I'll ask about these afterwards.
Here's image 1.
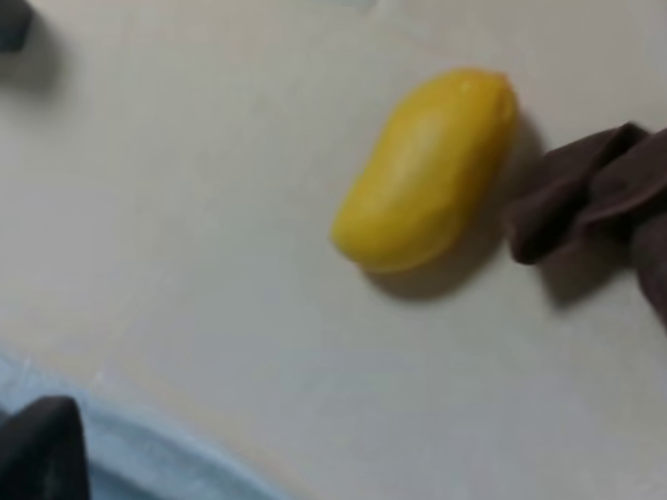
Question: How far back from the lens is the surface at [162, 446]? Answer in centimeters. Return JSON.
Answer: {"result_cm": 44.9}

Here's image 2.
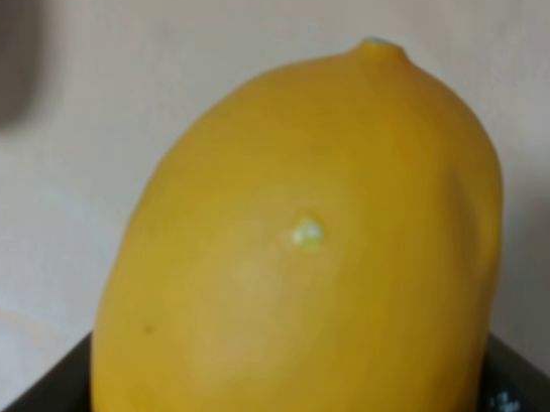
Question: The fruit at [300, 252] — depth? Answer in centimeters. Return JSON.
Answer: {"result_cm": 7.5}

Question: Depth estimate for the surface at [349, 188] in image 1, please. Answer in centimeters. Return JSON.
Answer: {"result_cm": 45.5}

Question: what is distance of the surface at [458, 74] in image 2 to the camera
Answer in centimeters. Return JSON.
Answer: {"result_cm": 24.4}

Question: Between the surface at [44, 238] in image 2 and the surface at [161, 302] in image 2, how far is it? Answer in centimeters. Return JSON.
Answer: {"result_cm": 22.3}

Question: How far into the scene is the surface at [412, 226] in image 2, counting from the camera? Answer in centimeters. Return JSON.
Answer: {"result_cm": 7.7}

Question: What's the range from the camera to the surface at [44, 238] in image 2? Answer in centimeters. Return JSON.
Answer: {"result_cm": 28.4}

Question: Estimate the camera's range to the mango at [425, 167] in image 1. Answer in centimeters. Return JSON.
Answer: {"result_cm": 39.1}

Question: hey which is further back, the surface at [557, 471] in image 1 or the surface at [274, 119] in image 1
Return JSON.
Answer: {"result": "surface at [274, 119] in image 1"}

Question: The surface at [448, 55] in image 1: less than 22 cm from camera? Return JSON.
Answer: {"result": false}

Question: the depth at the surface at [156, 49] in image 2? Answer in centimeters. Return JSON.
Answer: {"result_cm": 26.0}

